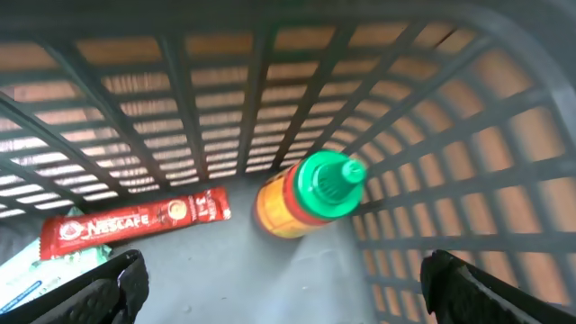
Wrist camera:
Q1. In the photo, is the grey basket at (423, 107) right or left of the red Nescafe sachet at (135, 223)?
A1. right

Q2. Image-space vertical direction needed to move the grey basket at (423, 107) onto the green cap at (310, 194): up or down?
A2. down

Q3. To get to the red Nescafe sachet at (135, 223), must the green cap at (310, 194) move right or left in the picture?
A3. left

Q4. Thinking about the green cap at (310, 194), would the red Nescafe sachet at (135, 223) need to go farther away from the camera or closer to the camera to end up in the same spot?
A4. closer

